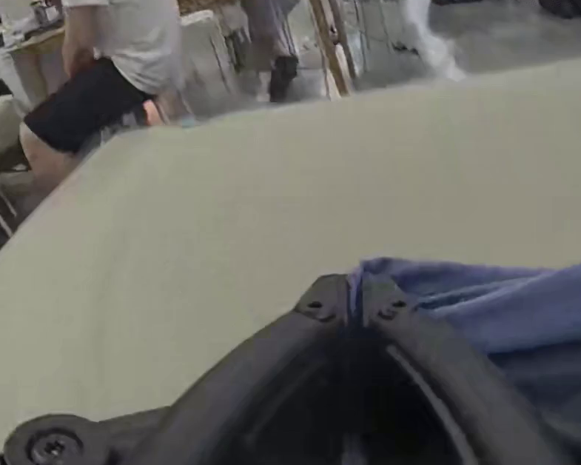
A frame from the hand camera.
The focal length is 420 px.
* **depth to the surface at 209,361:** 45.7 centimetres
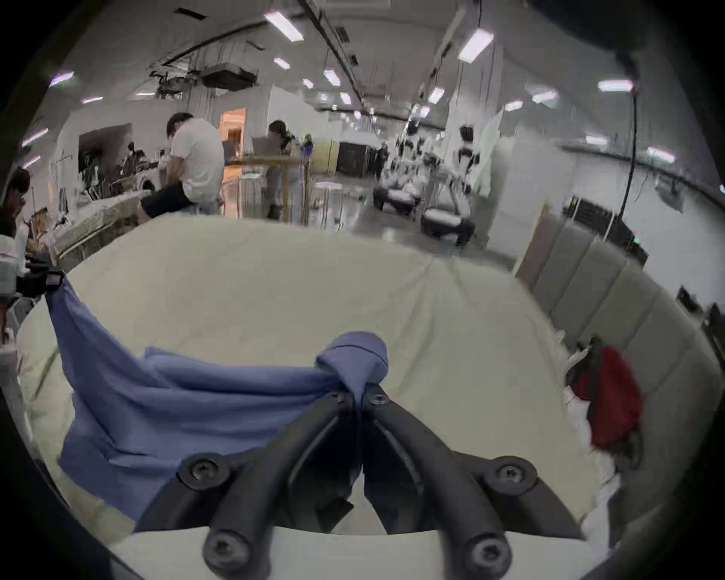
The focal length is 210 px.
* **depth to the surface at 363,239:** 86.4 centimetres
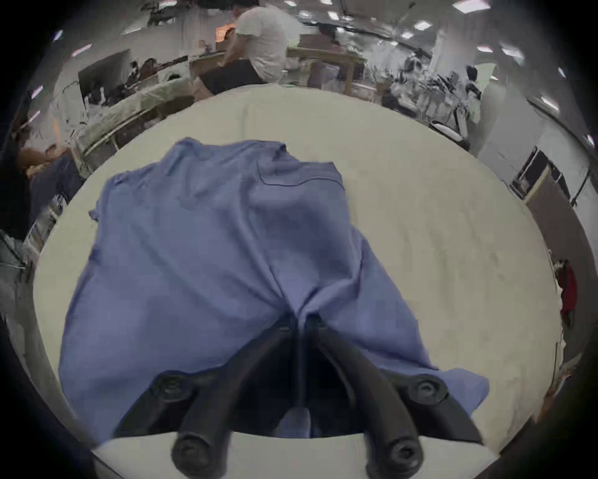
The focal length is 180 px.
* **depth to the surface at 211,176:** 20.8 centimetres
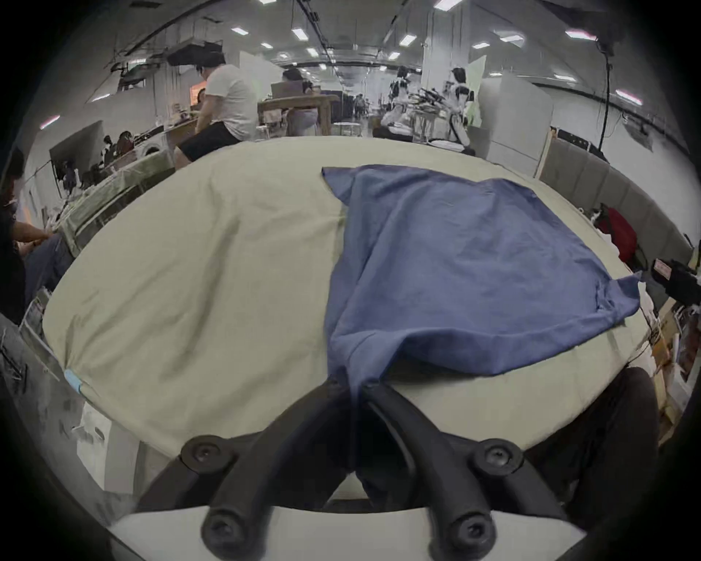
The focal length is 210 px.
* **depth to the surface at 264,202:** 29.9 centimetres
